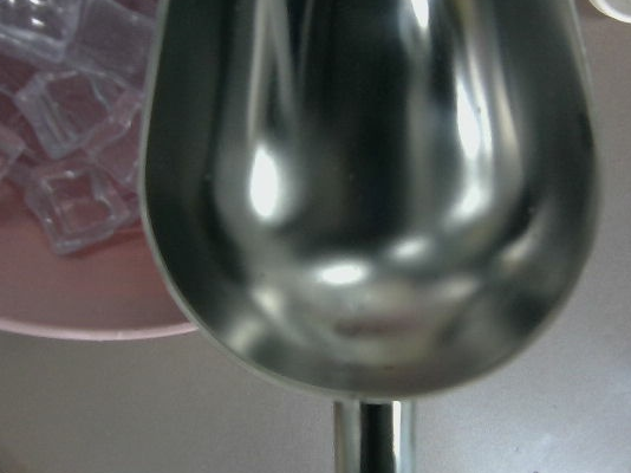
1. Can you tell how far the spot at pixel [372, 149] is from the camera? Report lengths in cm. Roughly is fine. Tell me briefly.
14 centimetres, roughly.
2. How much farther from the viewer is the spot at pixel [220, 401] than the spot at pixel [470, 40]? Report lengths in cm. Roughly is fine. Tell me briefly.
Around 16 centimetres, I think.
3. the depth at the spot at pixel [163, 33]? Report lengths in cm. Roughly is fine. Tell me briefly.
That's 12 centimetres.
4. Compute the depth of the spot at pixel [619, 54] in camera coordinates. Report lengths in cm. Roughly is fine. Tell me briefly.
The camera is 26 centimetres from the spot at pixel [619, 54].
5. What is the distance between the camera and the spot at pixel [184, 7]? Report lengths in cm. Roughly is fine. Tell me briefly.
It's 12 centimetres away.
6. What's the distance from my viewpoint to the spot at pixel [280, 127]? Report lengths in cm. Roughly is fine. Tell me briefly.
It's about 13 centimetres away.
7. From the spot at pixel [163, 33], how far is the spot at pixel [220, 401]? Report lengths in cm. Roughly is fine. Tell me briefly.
22 centimetres
